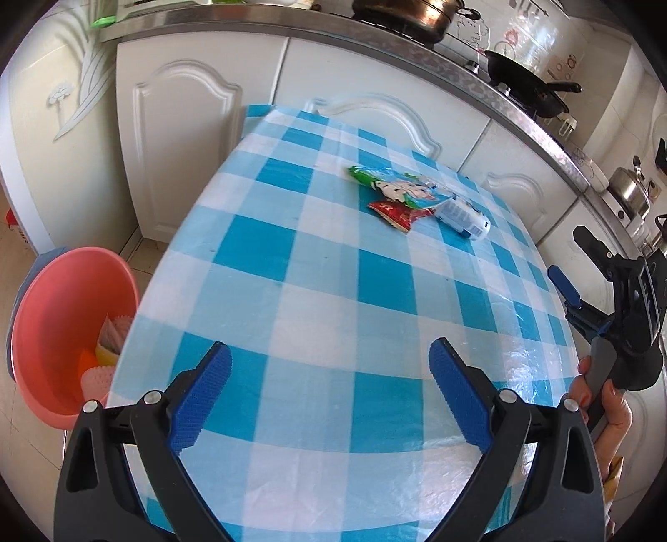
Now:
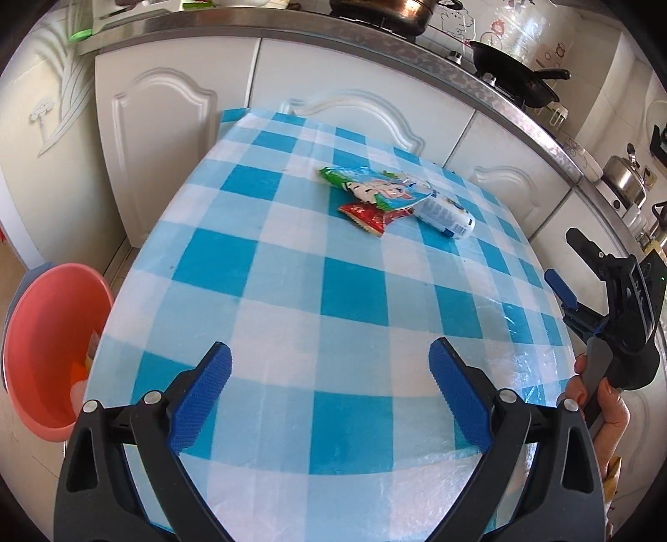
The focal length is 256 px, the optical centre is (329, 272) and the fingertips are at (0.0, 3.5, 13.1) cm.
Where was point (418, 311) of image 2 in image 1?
[442, 303]
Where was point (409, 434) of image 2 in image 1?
[437, 415]
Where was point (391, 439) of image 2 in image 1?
[421, 419]
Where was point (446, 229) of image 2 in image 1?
[464, 230]
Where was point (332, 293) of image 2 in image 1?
[367, 282]
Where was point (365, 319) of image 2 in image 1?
[396, 307]
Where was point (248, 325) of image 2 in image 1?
[291, 308]
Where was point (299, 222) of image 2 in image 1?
[333, 215]
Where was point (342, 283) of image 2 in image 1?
[375, 274]
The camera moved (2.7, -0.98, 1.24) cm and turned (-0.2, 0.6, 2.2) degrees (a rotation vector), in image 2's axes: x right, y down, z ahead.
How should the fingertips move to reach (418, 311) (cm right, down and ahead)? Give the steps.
In image 1: (442, 303)
Lens distortion: too large to triangulate
Depth by eye ≈ 21.6 cm
Right of the camera ≈ 7.9 cm
Down from the camera ≈ 3.5 cm
Offset = (right, down, depth) - fingertips = (7.9, 3.5, 21.6) - (0.0, 3.5, 13.1) = (7.9, 0.0, 8.5) cm
Between the fingers? no
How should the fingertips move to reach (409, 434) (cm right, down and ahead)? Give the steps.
In image 1: (437, 415)
Lens distortion: too large to triangulate
Depth by eye ≈ 14.6 cm
Right of the camera ≈ 5.5 cm
Down from the camera ≈ 11.3 cm
Offset = (right, down, depth) - fingertips = (5.5, 11.3, 14.6) - (0.0, 3.5, 13.1) = (5.5, 7.8, 1.5) cm
Between the fingers? no
